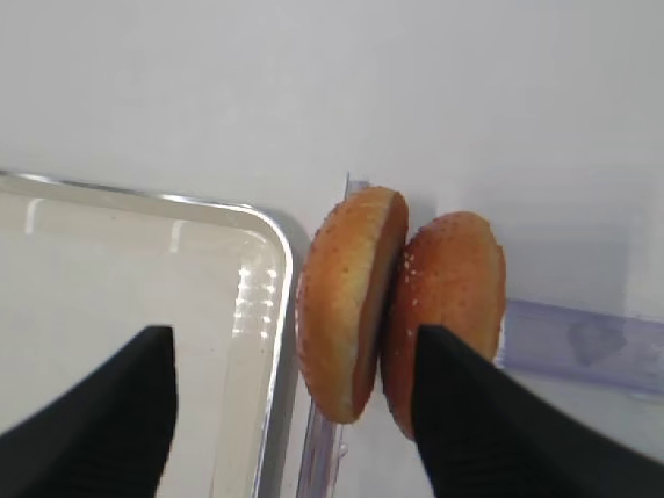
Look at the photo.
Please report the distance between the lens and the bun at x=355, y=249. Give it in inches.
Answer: About 7.4 inches
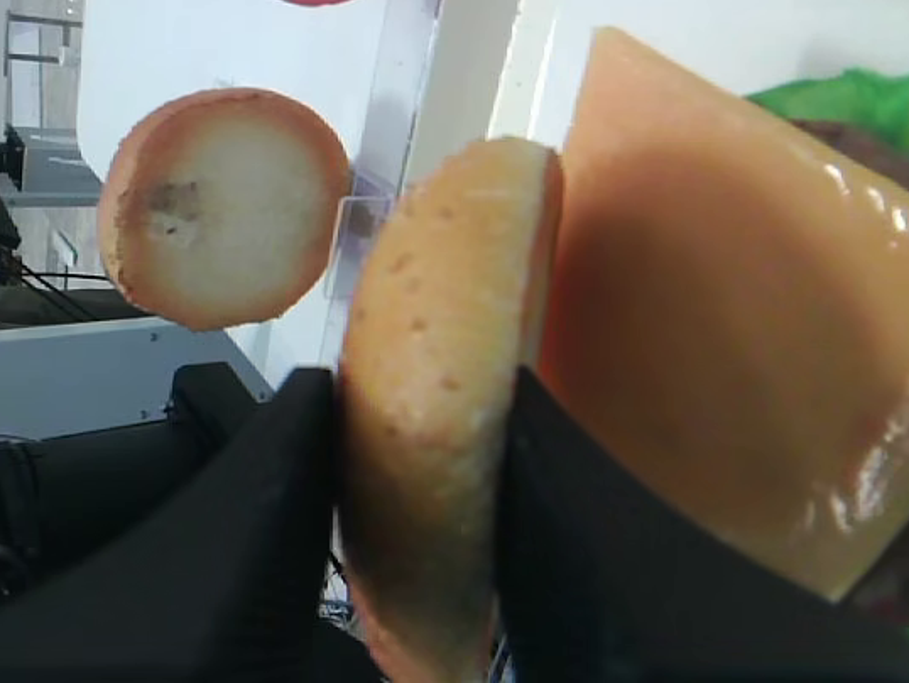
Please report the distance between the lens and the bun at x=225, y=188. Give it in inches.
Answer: About 11.5 inches
